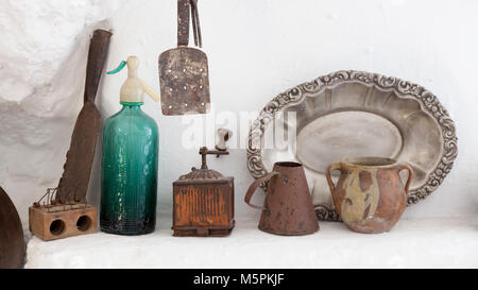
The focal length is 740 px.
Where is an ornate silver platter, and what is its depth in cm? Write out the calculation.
Pixel: (354, 132)
Edges: (250, 132), (454, 130)
Size in pixels = √((454 − 250)² + (132 − 130)²) = 204 px
Real size ≈ 38.7 cm
Depth = focal length × real size ÷ size in pixels = 740 × 38.7 ÷ 204 = 140.4 cm
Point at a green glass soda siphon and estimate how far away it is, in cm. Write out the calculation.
Pixel: (130, 160)
Edges: (127, 233), (134, 56)
Size in pixels = √((134 − 127)² + (233 − 56)²) = 177 px
Real size ≈ 31.9 cm
Depth = focal length × real size ÷ size in pixels = 740 × 31.9 ÷ 177 = 133.4 cm
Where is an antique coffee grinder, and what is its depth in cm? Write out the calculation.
Pixel: (203, 201)
Edges: (198, 236), (229, 134)
Size in pixels = √((229 − 198)² + (236 − 134)²) = 107 px
Real size ≈ 19.0 cm
Depth = focal length × real size ÷ size in pixels = 740 × 19.0 ÷ 107 = 131.4 cm
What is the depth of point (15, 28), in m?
1.337
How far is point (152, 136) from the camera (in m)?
1.350
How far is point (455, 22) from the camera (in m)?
1.392
